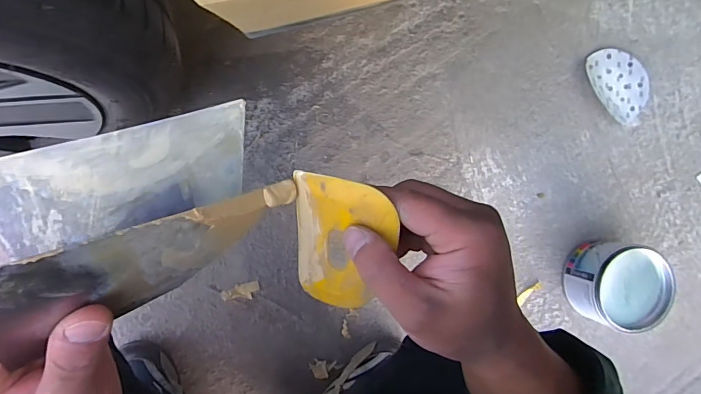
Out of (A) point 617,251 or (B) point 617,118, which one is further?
(B) point 617,118

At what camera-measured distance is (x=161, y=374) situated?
2.141ft

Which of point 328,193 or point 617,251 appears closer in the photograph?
point 328,193

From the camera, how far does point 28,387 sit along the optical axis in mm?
196

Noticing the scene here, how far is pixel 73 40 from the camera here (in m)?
0.28

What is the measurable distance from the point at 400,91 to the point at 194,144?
556mm

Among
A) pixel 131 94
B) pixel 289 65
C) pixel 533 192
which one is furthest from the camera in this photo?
pixel 533 192

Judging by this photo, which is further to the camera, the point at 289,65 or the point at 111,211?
the point at 289,65

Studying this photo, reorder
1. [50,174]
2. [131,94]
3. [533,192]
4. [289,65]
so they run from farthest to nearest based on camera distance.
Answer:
[533,192]
[289,65]
[131,94]
[50,174]

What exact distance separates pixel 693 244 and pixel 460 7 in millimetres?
663

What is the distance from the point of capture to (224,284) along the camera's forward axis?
0.70m

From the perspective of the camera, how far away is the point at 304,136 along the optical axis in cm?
71.3

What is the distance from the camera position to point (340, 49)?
0.71m

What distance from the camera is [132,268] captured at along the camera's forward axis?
192 mm

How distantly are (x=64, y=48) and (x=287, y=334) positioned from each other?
1.842ft

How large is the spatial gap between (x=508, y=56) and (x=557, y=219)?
12.60 inches

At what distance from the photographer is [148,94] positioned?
401 millimetres

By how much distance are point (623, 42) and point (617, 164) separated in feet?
0.77

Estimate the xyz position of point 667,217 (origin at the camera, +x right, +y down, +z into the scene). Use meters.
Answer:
(0.629, 0.041, 0.817)

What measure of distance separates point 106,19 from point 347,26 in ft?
1.60

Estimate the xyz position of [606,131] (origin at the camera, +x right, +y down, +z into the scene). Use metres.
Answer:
(0.491, -0.125, 0.789)

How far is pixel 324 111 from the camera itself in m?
0.71

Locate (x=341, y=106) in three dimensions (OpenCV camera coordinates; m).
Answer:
(-0.016, -0.158, 0.718)
